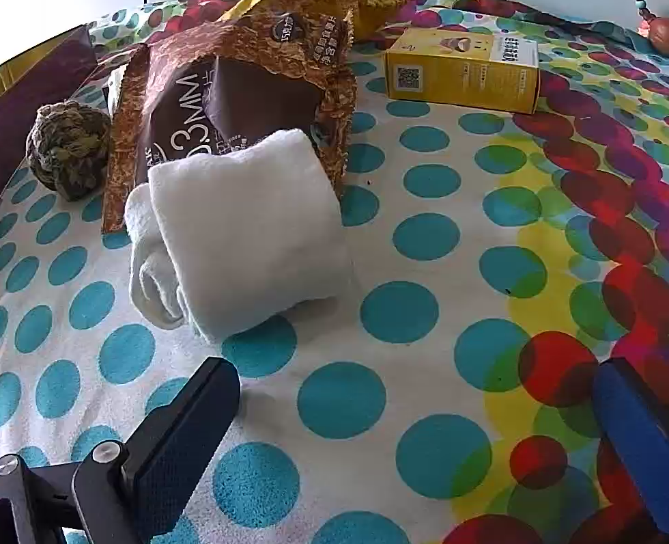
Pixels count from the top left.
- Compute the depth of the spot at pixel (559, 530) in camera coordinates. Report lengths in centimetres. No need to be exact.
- I'd estimate 8 cm.
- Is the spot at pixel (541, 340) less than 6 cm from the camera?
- No
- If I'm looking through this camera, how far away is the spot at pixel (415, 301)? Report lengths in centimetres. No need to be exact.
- I'd estimate 13 cm.
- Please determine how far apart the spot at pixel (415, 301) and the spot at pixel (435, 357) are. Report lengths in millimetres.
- Straight line: 22 mm.
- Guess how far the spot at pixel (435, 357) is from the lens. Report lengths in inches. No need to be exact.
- 5 in from the camera.
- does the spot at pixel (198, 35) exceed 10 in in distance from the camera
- No
